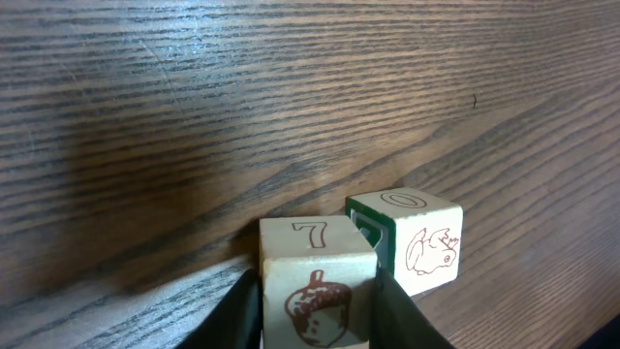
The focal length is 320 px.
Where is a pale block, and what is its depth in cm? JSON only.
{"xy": [317, 253], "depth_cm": 8.5}
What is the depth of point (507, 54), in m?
0.149
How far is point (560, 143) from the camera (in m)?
0.182
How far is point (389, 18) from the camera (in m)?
0.118
